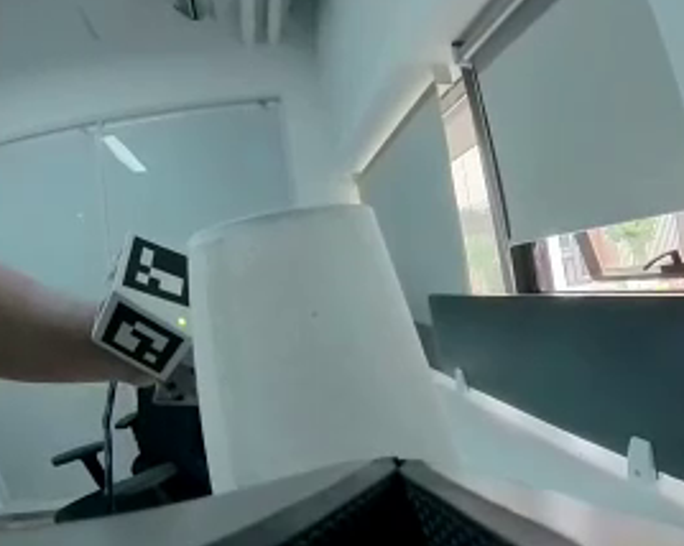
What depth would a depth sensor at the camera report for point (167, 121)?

247.9 cm.

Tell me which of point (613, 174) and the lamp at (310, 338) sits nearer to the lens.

It looks like the lamp at (310, 338) is nearer.

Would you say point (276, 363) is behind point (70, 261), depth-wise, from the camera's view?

No

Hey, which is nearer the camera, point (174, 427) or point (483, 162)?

Point (483, 162) is in front.

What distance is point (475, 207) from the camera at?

That's 122.8 cm.

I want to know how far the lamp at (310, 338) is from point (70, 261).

About 282.5 cm.

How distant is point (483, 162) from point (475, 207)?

Somewhere around 16.6 cm.

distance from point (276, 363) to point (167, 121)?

279.7 cm or so.

